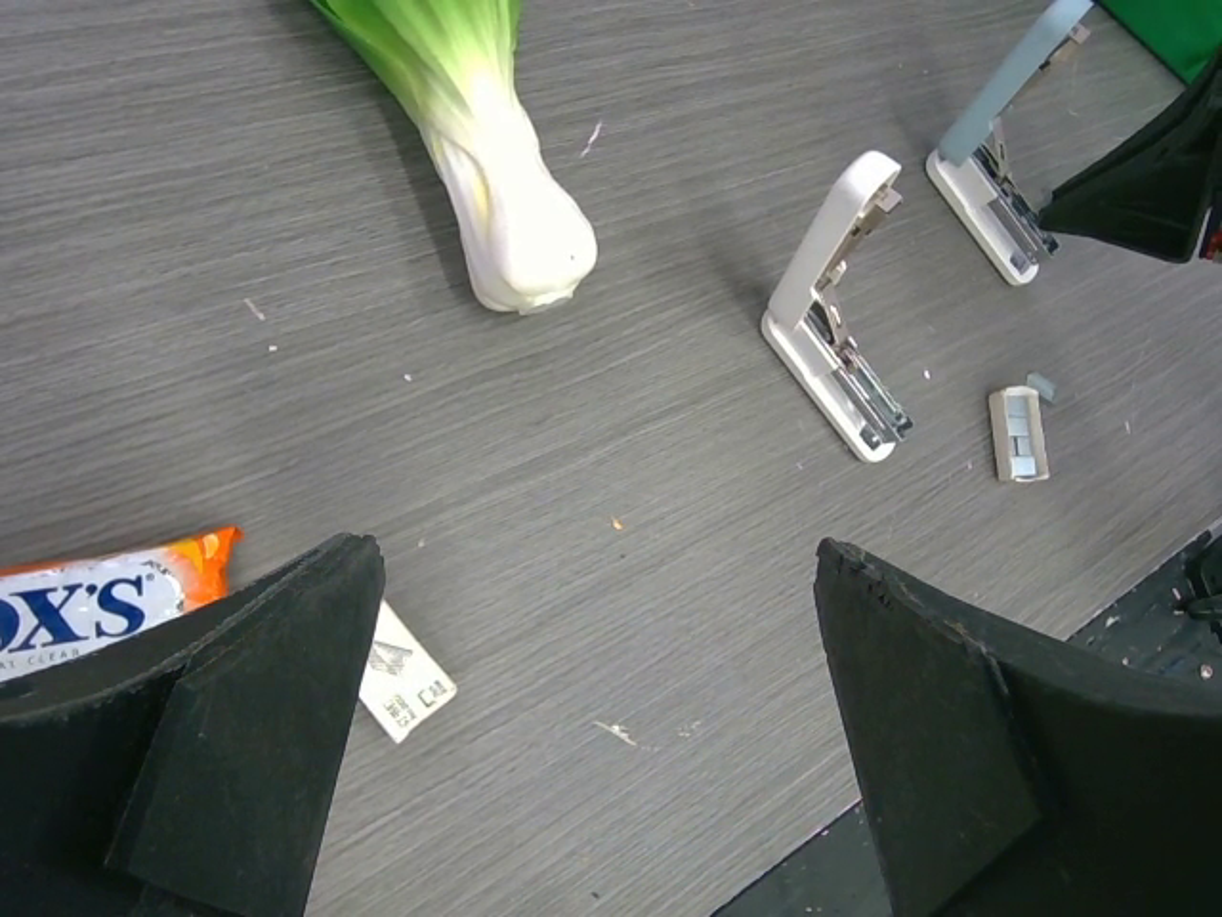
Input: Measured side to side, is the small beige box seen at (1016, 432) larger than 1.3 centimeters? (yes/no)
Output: Yes.
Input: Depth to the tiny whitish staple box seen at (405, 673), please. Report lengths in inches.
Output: About 11.7 inches.
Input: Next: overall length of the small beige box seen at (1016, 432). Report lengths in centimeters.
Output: About 5.9 centimeters.
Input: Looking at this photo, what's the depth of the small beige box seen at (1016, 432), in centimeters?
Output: About 45.7 centimeters.
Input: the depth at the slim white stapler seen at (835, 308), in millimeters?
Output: About 373 millimeters.
